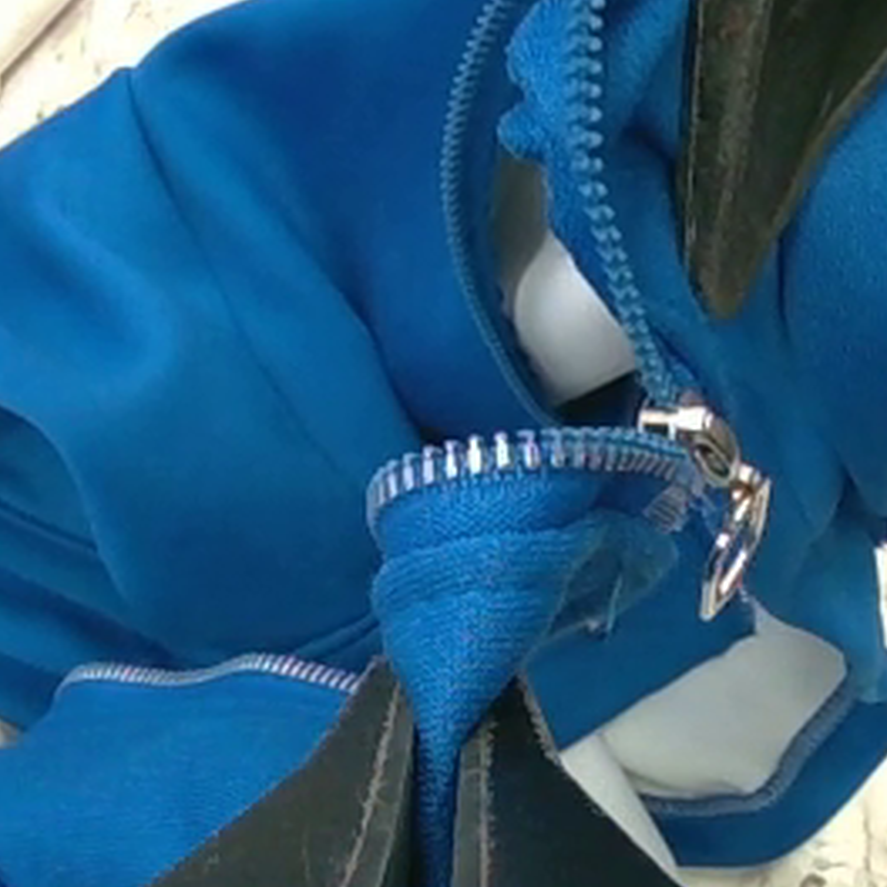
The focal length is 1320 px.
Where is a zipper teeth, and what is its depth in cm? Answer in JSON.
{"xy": [542, 448], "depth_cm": 12.1}
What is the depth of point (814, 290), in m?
0.184
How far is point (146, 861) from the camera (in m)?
0.195
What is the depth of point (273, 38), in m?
0.367
